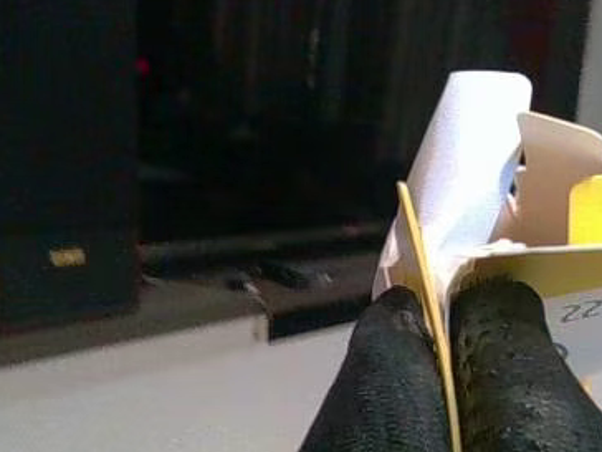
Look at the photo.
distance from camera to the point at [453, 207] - 10 centimeters.
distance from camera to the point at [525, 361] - 7 centimeters.
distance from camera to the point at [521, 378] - 7 centimeters.
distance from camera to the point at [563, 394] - 6 centimeters.
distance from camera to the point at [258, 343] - 120 centimeters.
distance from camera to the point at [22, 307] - 100 centimeters.
